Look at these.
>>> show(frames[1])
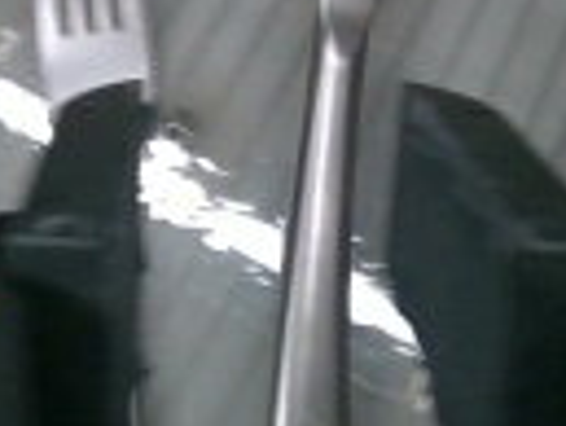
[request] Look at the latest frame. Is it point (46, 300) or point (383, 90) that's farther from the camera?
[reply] I'd go with point (383, 90).
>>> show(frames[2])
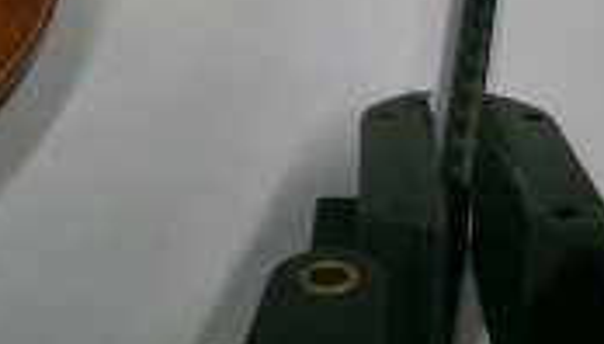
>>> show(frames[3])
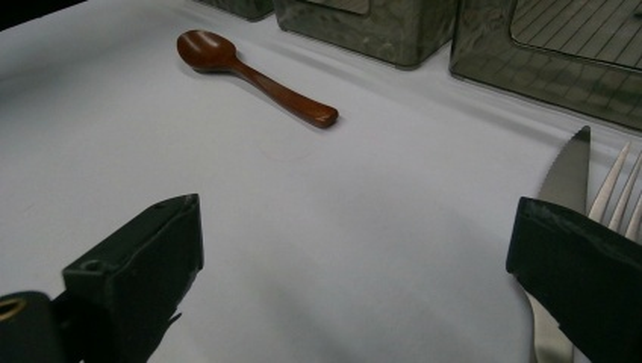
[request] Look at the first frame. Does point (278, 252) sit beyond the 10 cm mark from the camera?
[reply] Yes.
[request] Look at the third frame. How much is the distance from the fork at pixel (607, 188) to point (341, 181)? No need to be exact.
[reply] It comes to 12 cm.
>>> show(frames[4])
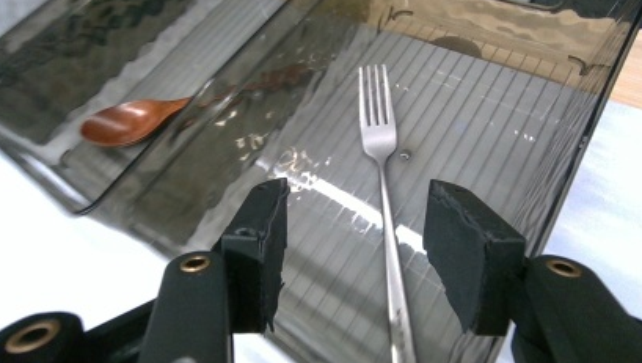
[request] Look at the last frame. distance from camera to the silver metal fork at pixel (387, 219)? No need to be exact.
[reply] About 21 cm from the camera.
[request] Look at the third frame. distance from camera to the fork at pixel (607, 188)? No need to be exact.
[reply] It's roughly 14 cm from the lens.
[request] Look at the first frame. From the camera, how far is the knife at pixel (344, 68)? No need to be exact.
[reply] Around 20 cm.
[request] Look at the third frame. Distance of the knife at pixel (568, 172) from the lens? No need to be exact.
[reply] Roughly 15 cm from the viewpoint.
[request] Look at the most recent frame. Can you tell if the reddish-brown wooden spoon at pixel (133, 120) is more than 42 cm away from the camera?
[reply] No.
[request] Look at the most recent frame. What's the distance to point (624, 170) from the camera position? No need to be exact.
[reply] 20 cm from the camera.
